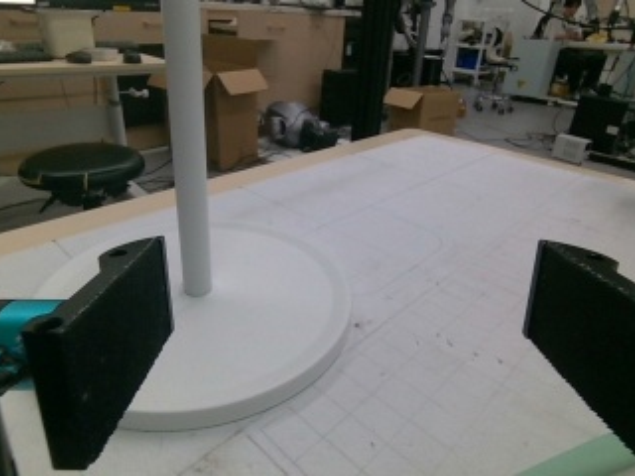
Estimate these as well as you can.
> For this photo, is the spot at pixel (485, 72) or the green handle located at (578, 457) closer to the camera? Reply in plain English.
Pretty sure it's the green handle located at (578, 457).
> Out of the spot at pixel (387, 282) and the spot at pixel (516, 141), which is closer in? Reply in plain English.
I'd say the spot at pixel (387, 282).
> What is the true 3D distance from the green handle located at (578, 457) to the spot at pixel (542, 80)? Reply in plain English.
Roughly 538.6 centimeters.
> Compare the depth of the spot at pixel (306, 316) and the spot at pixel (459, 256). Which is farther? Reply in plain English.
My answer is the spot at pixel (459, 256).
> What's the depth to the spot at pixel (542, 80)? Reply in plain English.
Roughly 471.5 centimeters from the viewpoint.
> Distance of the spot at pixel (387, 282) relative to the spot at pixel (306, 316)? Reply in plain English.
approx 8.5 centimeters
